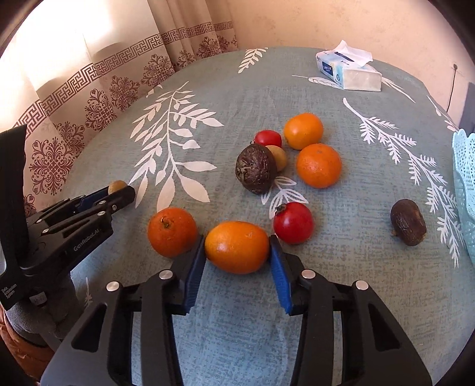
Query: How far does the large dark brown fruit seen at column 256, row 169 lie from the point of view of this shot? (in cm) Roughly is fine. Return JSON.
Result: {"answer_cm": 14}
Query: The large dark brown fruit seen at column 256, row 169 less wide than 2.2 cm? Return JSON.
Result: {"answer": false}
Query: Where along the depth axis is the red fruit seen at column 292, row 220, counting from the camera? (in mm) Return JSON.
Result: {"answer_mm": 113}
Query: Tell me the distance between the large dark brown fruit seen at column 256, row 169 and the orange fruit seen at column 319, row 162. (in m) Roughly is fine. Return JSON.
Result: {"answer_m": 0.05}
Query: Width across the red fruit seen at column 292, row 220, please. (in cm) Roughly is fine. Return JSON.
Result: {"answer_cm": 3}
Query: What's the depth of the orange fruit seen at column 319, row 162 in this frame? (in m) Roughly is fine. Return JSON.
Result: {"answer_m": 0.13}
